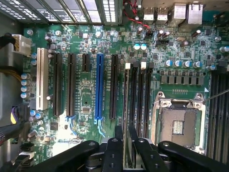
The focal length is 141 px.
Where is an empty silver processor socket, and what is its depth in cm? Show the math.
Pixel: (178, 125)
Opposite edges: (152, 120), (204, 122)
Size in the image = √((204 − 152)² + (122 − 120)²) = 52 px
Real size ≈ 7.6 cm
Distance from the camera = focal length × real size ÷ size in the image = 141 × 7.6 ÷ 52 = 20.6 cm
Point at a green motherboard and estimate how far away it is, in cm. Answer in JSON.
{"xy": [85, 93], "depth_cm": 20.6}
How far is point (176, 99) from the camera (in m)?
0.201
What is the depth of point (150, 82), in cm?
20.3
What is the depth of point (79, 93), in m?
0.207
